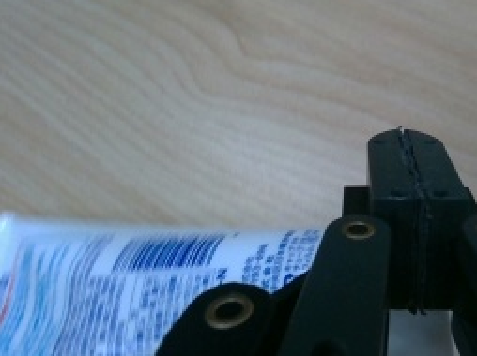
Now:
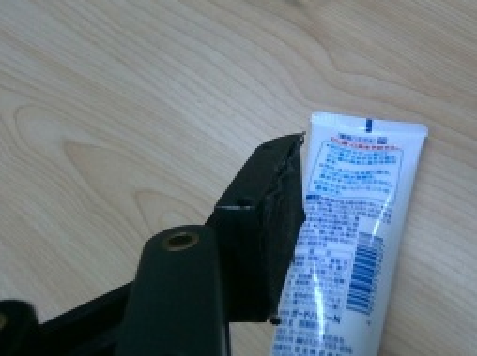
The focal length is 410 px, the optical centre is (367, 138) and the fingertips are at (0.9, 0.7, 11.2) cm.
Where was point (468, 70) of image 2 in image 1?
[414, 48]
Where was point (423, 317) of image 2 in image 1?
out of view
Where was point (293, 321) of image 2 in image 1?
out of view
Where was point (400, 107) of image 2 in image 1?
[322, 97]
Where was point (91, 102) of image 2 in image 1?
out of view
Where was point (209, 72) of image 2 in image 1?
[88, 65]
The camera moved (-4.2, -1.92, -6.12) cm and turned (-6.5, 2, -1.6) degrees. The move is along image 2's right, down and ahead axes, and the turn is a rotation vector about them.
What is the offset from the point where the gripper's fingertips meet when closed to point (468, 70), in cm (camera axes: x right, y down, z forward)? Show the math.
Same point in image 1: (414, 48)
Lens distortion: small
Corrected for the turn = (414, 48) rotated by (6.5, -2, 1.6) degrees = (404, -1)
Parallax in y = -1 - 70 = -71 px
Pixels from centre = -1 - 138 = -139 px
Depth = (focal length · move down - pixels from centre · move ahead) / parallax = (410 · (-1.92) - (-139) · (-6.12)) / (-71) = (-787.2 - 850.68) / (-71) = -1637.88 / (-71) = 23.1 cm
Right of the camera = (x - centre x) · depth / focal length = (468 - 367) · 23.1 / 410 = 5.7 cm
Down from the camera = (y - centre y) · depth / focal length = (70 - 138) · 23.1 / 410 = -3.8 cm
From the fingertips = (right, down, depth) - fingertips = (5.7, -3.8, 23.1) - (0.9, 0.7, 11.2) = (4.8, -4.5, 11.9) cm
Is that point where the fingertips would close? no
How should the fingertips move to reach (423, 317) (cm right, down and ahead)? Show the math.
Same point in image 1: out of view, so can't triangulate
Depth ≈ 18.2 cm
Right of the camera = (x - centre x) · depth / focal length = (423 - 367) · 18.2 / 410 = 2.5 cm
Down from the camera = (y - centre y) · depth / focal length = (317 - 138) · 18.2 / 410 = 7.9 cm
From the fingertips = (right, down, depth) - fingertips = (2.5, 7.9, 18.2) - (0.9, 0.7, 11.2) = (1.6, 7.2, 7.0) cm
Is that point where the fingertips would close? no
